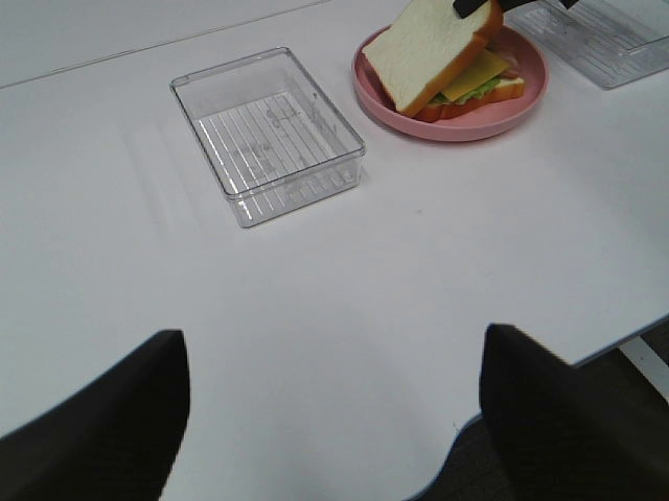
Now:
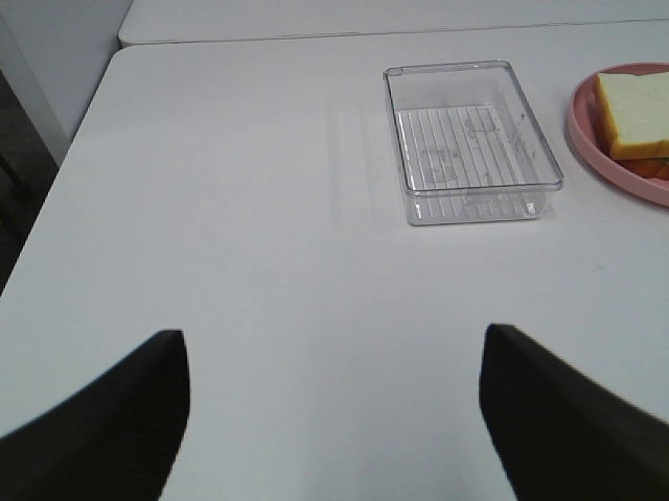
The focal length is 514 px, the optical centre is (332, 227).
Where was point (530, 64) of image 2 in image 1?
[309, 44]
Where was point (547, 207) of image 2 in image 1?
[360, 172]
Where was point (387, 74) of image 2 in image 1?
[173, 86]
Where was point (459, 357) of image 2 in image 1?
[324, 337]
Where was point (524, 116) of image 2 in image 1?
[316, 95]
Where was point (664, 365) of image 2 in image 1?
[491, 278]
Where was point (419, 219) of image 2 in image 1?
[250, 220]
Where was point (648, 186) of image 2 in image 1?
[436, 129]
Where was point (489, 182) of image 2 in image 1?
[305, 164]
